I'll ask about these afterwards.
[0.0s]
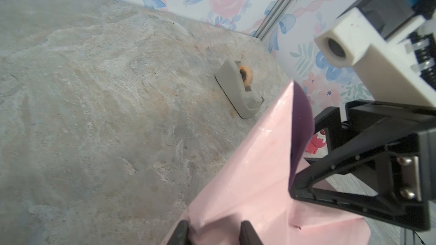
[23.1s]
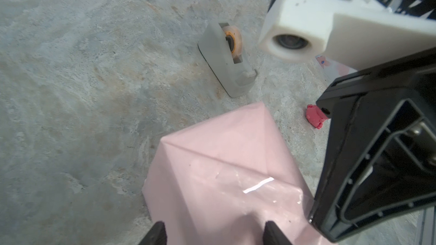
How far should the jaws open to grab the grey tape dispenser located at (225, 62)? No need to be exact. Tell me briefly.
Something like 6 cm.
